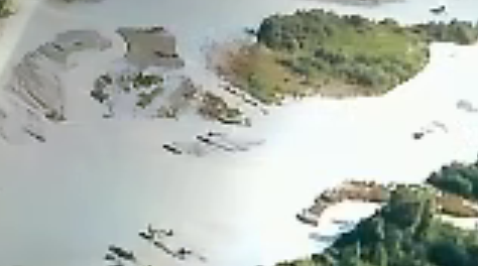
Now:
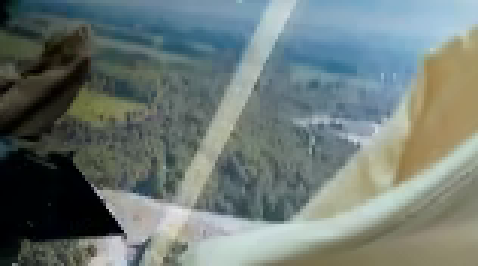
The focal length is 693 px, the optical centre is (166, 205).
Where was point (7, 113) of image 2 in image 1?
out of view
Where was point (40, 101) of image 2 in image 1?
out of view
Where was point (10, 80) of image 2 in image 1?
out of view
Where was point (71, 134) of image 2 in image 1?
out of view
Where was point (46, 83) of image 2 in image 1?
out of view
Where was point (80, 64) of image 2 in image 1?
out of view
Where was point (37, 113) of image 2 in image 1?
out of view
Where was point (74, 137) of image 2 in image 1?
out of view
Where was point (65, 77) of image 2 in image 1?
out of view
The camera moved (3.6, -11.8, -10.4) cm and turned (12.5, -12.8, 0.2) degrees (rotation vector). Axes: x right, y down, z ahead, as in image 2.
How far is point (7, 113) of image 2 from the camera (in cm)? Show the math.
In image 1: out of view, so can't triangulate
Estimated depth ≈ 80.8 cm
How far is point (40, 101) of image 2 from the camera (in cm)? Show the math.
In image 1: out of view, so can't triangulate
Estimated depth ≈ 81.0 cm
